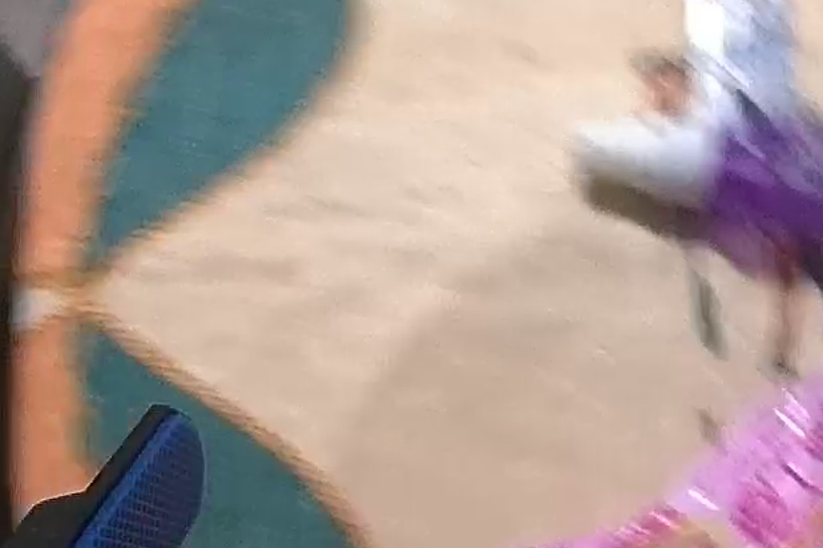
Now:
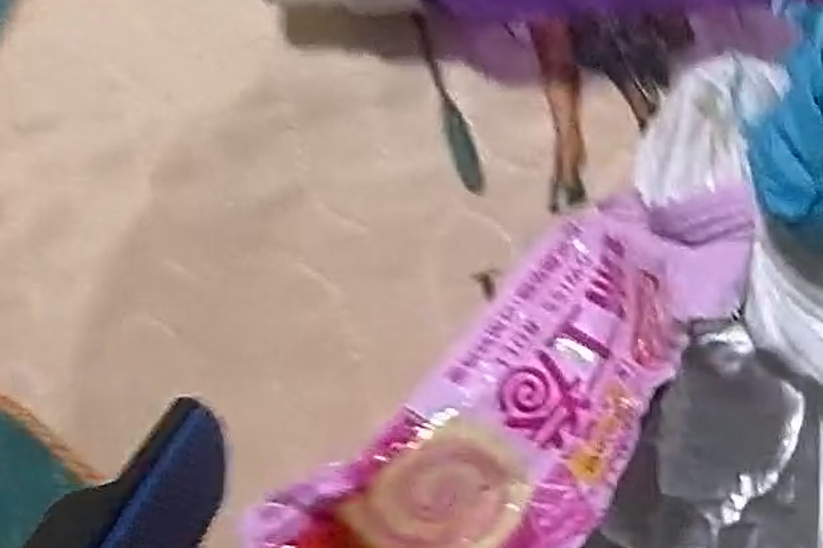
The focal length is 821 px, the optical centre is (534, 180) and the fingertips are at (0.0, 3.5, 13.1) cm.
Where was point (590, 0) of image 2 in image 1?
[822, 228]
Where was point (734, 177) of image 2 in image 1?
out of view
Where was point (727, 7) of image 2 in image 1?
out of view
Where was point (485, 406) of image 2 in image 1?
[727, 512]
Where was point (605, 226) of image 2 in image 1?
out of view
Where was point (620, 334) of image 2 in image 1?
out of view
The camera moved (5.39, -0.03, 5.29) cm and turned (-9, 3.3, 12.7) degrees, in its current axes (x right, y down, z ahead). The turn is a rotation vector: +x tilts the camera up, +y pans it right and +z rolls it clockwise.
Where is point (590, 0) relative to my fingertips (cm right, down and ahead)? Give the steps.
Match in image 1: (822, 228)
Lens distortion: too large to triangulate
Depth by eye ≈ 17.1 cm
Right of the camera = (x − centre x) × depth ÷ focal length = (590 − 534) × 17.1 ÷ 821 = 1.2 cm
Down from the camera = (y − centre y) × depth ÷ focal length = (0 − 180) × 17.1 ÷ 821 = -3.7 cm
Offset = (right, down, depth) − fingertips = (1.2, -3.7, 17.1) − (0.0, 3.5, 13.1) = (1.2, -7.2, 4.0) cm
Between the fingers? no
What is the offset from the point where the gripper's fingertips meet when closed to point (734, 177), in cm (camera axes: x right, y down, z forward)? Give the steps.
Match in image 1: out of view, so can't triangulate
Depth by eye ≈ 15.4 cm
Right of the camera = (x − centre x) × depth ÷ focal length = (734 − 534) × 15.4 ÷ 821 = 3.8 cm
Down from the camera = (y − centre y) × depth ÷ focal length = (177 − 180) × 15.4 ÷ 821 = -0.1 cm
Offset = (right, down, depth) − fingertips = (3.8, -0.1, 15.4) − (0.0, 3.5, 13.1) = (3.8, -3.6, 2.3) cm
Between the fingers? no
